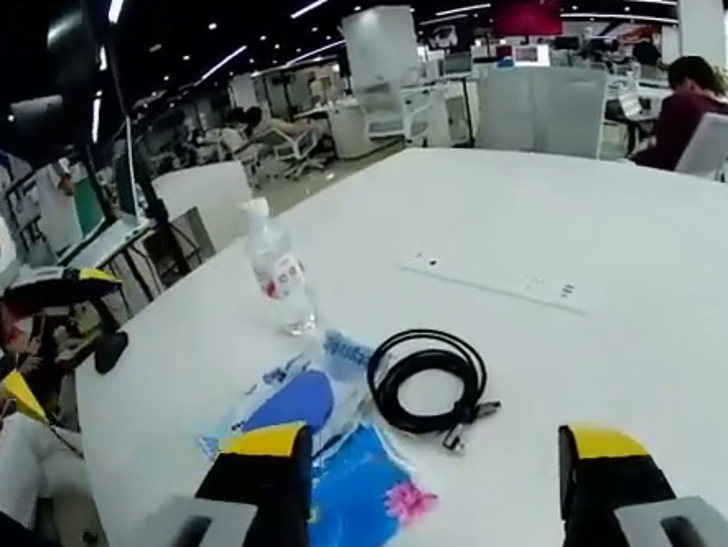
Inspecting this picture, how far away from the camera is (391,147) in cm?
419.8

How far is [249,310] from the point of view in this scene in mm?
539

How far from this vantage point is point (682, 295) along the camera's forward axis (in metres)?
0.301

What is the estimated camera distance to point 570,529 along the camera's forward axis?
0.190 feet

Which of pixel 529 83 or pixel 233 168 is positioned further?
pixel 233 168

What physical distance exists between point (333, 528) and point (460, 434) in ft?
0.442

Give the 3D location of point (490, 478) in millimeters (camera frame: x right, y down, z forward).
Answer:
(94, 166, 231)

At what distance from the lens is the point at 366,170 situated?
103.6 cm

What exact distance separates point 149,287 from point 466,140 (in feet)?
11.332

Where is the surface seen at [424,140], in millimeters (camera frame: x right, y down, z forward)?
(552, -1296, 3188)

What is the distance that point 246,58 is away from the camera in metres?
5.043

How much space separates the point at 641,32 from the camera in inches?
127.50

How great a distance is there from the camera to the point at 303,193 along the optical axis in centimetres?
355.1

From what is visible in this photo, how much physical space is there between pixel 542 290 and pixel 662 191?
46.4cm

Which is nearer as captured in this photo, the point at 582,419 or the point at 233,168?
the point at 582,419

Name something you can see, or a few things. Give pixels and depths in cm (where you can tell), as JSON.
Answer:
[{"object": "bottle", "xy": [274, 275], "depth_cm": 39.9}, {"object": "thin white strip", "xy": [490, 282], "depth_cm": 43.8}, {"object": "cable", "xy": [425, 376]}, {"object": "seated person", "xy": [690, 117], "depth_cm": 79.8}]

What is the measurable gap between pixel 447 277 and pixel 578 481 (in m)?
0.420

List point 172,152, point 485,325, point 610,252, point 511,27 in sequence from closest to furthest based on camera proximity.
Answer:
1. point 485,325
2. point 610,252
3. point 511,27
4. point 172,152
